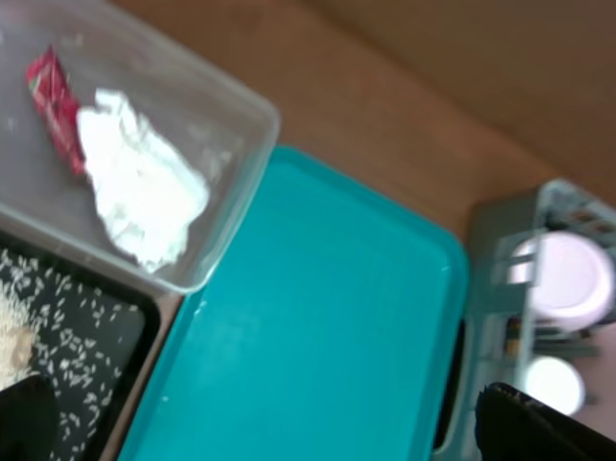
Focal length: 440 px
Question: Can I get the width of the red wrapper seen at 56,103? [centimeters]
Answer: approximately 3.3cm

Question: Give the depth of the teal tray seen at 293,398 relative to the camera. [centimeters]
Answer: approximately 44.4cm

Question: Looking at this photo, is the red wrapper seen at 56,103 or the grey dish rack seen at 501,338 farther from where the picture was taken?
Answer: the grey dish rack

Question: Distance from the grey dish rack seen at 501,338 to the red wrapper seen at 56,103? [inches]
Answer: approximately 19.5in

